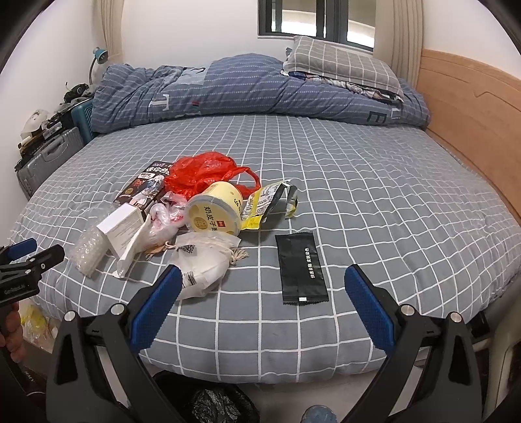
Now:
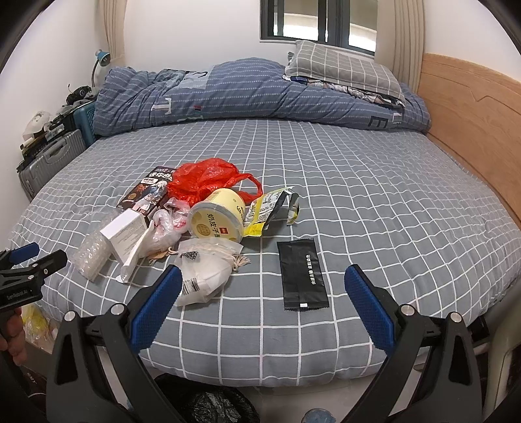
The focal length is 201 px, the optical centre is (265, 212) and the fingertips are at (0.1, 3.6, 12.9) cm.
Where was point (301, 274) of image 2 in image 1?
[300, 267]
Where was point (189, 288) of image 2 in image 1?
[185, 282]
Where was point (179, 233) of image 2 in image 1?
[176, 227]
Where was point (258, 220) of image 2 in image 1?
[255, 213]
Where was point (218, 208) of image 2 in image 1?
[215, 201]
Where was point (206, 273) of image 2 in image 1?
[204, 266]
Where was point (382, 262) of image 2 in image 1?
[382, 256]
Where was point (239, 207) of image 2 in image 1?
[236, 200]
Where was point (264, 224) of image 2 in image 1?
[262, 216]
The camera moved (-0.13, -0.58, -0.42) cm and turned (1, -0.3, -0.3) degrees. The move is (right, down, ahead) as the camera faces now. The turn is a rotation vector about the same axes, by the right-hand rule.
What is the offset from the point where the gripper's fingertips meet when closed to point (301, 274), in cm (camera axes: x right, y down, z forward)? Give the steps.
In image 1: (300, 267)
Lens distortion: small
Corrected for the turn = (300, 267) rotated by (-1, 0.3, 0.3) degrees = (301, 271)
Shift in y = 271 − 274 = -3 px, too small to triangulate
Estimated depth ≈ 26.6 cm
Right of the camera ≈ 5.0 cm
Down from the camera ≈ 8.6 cm
Offset = (right, down, depth) − fingertips = (5.0, 8.6, 26.6) − (0.1, 3.6, 12.9) = (4.9, 5.0, 13.7) cm
Between the fingers? no
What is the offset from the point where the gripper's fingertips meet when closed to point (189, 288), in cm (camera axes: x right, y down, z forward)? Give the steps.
In image 1: (185, 282)
Lens distortion: too large to triangulate
Estimated depth ≈ 20.5 cm
Right of the camera ≈ -8.7 cm
Down from the camera ≈ 8.7 cm
Offset = (right, down, depth) − fingertips = (-8.7, 8.7, 20.5) − (0.1, 3.6, 12.9) = (-8.8, 5.1, 7.6) cm
Between the fingers? no
